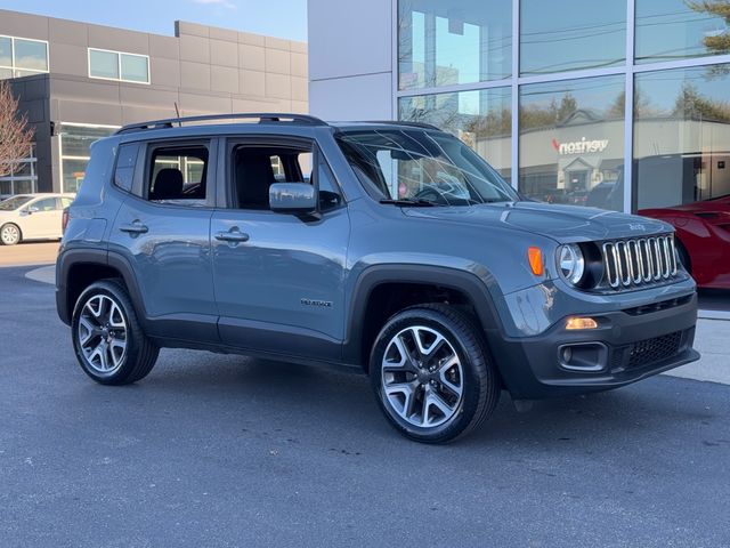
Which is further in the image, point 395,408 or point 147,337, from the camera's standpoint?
point 147,337

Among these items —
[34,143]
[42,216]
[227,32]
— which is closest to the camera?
[42,216]

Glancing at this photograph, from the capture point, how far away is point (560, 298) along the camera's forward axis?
15.0 ft

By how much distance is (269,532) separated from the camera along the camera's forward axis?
3824 millimetres

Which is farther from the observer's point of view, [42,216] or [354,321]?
[42,216]

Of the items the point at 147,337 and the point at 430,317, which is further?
the point at 147,337

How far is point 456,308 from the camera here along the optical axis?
16.6 ft

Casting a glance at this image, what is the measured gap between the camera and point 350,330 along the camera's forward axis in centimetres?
522

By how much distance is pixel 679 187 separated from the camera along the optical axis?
39.8 feet

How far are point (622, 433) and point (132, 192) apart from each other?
12.6 ft

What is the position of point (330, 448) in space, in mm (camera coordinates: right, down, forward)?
(-202, 1010, 5066)

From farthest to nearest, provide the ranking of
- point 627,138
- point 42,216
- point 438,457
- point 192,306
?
point 42,216 > point 627,138 > point 192,306 > point 438,457

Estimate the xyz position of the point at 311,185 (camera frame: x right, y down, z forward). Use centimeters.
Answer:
(-33, -55, 539)

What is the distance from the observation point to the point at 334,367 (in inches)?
214

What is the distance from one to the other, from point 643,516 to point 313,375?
11.7 feet

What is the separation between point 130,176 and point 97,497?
2935 mm

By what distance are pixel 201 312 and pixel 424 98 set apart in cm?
852

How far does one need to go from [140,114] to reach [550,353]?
1453 inches

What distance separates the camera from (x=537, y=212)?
5164mm

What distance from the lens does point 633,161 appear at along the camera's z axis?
11.9m

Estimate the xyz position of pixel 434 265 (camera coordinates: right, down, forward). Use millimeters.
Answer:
(384, -48, 4859)

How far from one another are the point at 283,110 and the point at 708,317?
38.9 meters

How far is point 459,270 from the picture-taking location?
4777 millimetres
